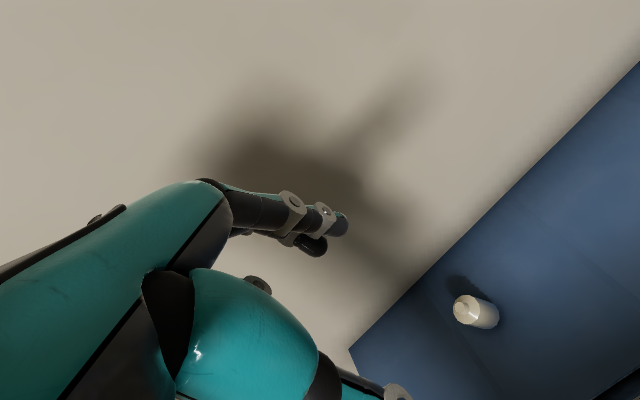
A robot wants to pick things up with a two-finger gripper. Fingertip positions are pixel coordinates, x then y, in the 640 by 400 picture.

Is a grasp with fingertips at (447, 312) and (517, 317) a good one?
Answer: Yes

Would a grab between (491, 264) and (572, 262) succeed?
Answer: No

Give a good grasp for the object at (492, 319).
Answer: [[474, 341], [485, 286]]

